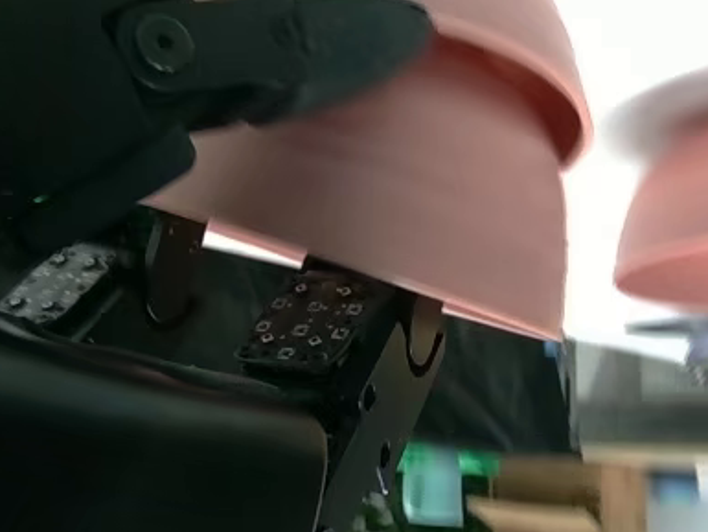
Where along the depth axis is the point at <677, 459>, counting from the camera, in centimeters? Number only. 162.7
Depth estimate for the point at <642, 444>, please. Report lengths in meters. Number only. 1.710
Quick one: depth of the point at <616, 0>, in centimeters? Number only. 22.1
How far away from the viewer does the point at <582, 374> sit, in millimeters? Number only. 1875
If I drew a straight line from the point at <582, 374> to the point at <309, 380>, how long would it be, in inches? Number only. 73.9
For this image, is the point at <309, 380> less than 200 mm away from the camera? Yes.
